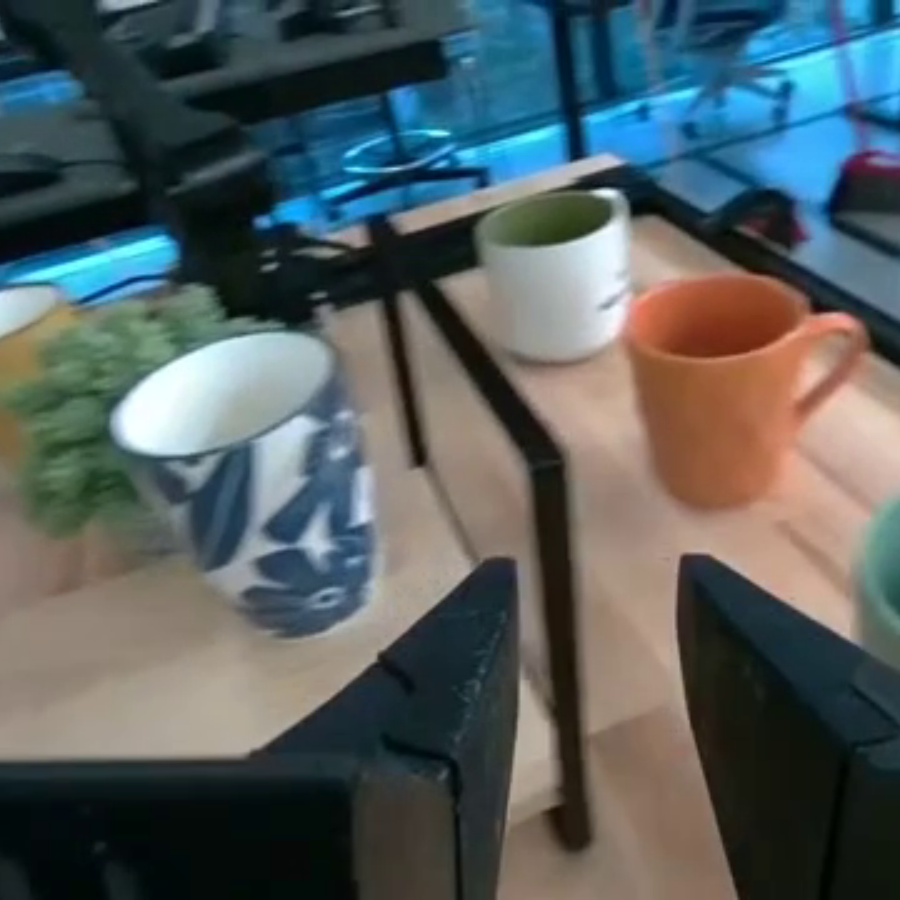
the blue-and-white flowered mug @ (218, 458) longest visible dimension ... 0.124 m
the orange mug @ (723, 333) width across ... 0.102 m
the blue-and-white flowered mug @ (218, 458) grasp width ... 0.071 m
the white mug @ (556, 273) breadth ... 0.093 m
